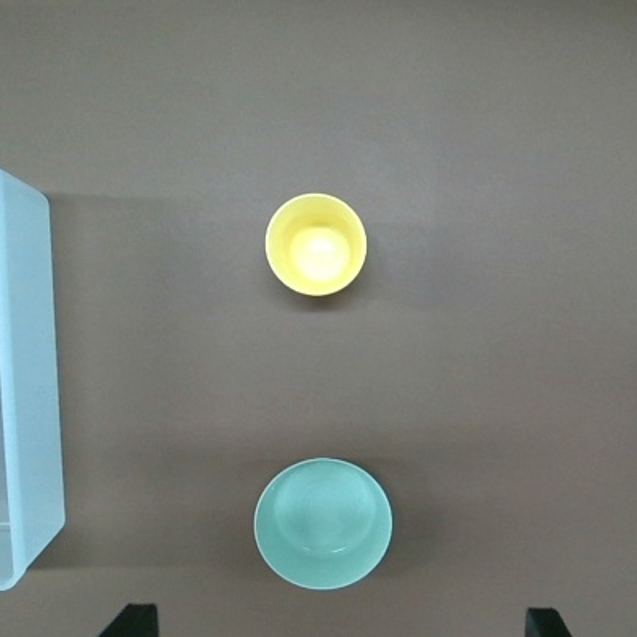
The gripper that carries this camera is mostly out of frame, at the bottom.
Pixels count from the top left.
### Tell me the gap between the fingertips and the yellow cup @ (317,232).
1: 43.1 centimeters
2: 81.8 centimeters
3: 11.9 centimeters
4: 22.7 centimeters
1: 43.1 centimeters

### How far in the gripper's pointing direction does the pale mint-green bowl @ (324,519) lie beyond the fingertips?
1: 88.1 centimeters
2: 41.5 centimeters
3: 19.6 centimeters
2: 41.5 centimeters

### I need to line up with the pale mint-green bowl @ (324,519). How far sideways?
1: 4.7 centimeters to the right
2: 4.7 centimeters to the left
2: 4.7 centimeters to the left

